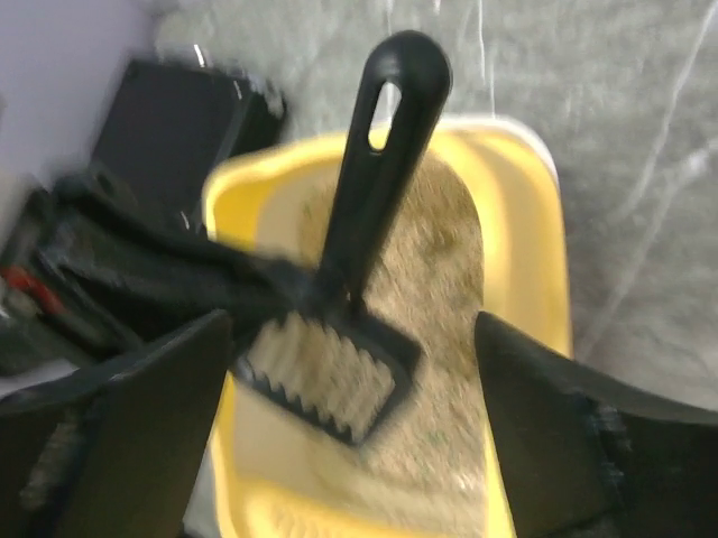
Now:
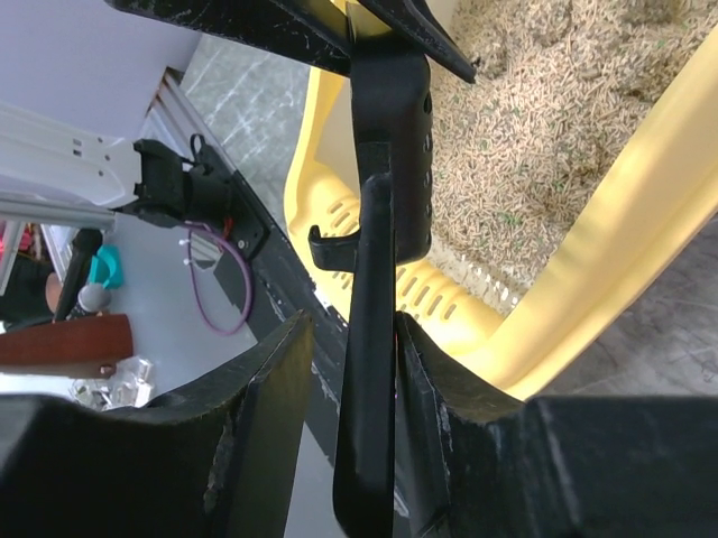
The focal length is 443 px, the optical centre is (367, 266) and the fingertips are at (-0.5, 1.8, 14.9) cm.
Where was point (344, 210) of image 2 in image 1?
[289, 518]
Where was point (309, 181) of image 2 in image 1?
[241, 502]
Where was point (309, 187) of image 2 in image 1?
[243, 509]
